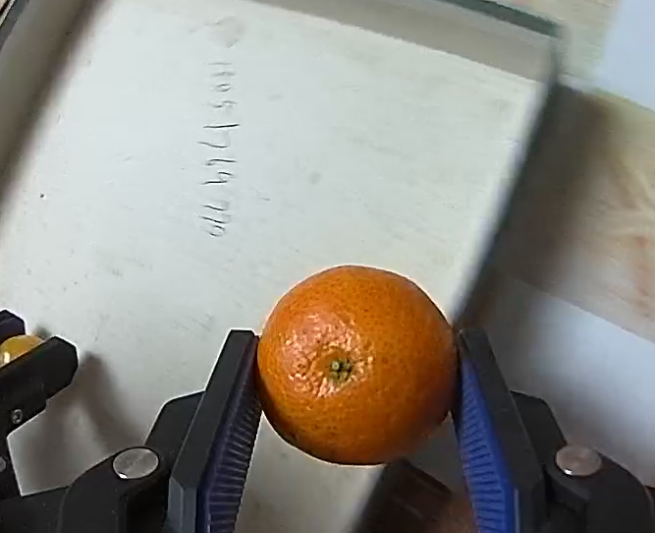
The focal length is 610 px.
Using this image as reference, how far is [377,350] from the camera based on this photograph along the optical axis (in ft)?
0.339

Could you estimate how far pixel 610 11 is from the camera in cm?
16.5

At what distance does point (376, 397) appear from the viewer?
0.334 ft

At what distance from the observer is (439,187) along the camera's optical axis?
176 mm

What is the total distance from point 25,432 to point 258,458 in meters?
0.107

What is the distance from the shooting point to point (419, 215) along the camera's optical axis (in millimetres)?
177

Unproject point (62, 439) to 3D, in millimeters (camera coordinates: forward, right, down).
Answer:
(210, -101, 68)

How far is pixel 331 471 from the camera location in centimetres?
17.6

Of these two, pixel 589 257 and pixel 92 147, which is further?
pixel 92 147

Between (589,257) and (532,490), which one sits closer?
(532,490)

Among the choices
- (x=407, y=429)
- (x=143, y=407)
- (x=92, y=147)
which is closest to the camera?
(x=407, y=429)

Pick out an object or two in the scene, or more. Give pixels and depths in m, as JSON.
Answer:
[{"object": "checkered table", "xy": [615, 273], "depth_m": 0.158}, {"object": "orange mandarin", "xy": [356, 377], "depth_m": 0.102}]

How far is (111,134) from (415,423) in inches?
6.73

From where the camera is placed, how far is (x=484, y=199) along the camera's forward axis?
0.171 m

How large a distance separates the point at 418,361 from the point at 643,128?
11.0 cm

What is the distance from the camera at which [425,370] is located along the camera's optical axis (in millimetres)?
105

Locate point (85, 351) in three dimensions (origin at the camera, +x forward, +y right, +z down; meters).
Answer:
(0.211, -0.089, 0.033)

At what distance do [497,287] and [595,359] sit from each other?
3.6cm
